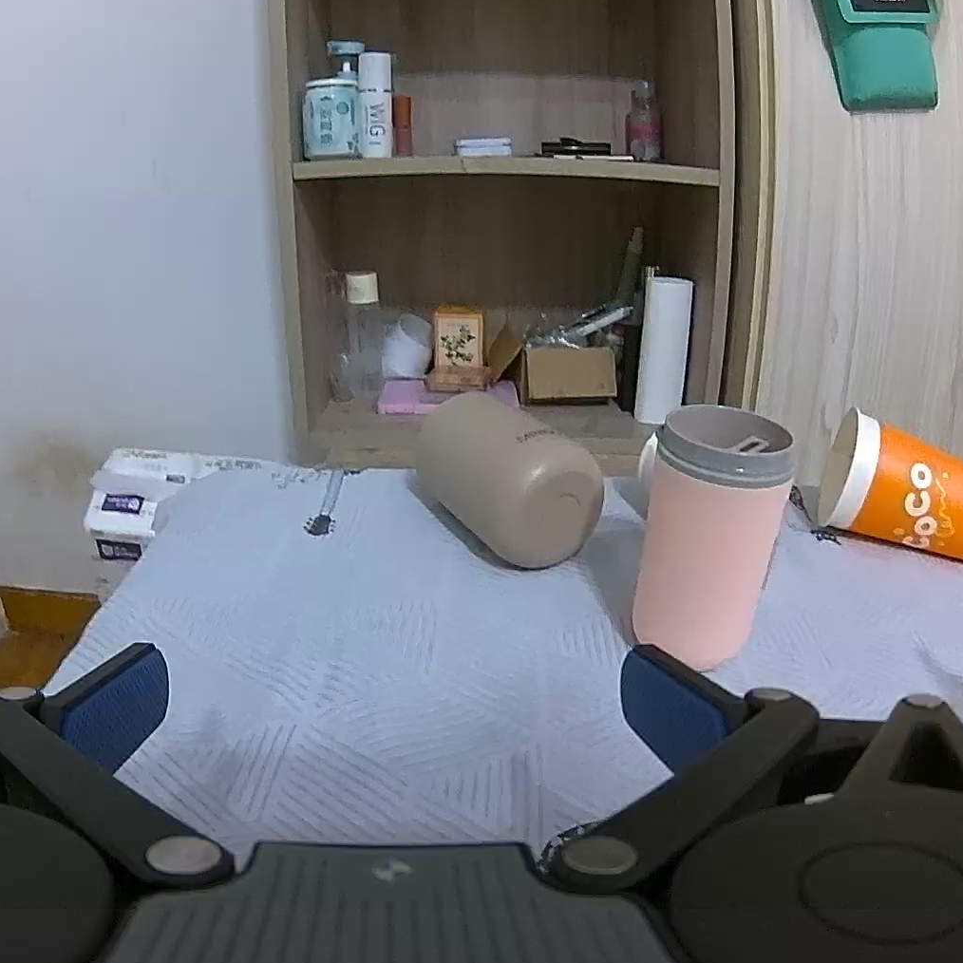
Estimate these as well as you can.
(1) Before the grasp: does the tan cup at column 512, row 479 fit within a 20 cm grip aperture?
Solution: yes
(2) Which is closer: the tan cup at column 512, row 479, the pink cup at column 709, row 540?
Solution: pink cup
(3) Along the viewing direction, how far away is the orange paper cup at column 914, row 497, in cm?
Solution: 35.4
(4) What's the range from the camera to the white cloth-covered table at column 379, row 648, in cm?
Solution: 33.4
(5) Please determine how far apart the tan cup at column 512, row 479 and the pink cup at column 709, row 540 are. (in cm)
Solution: 12.0
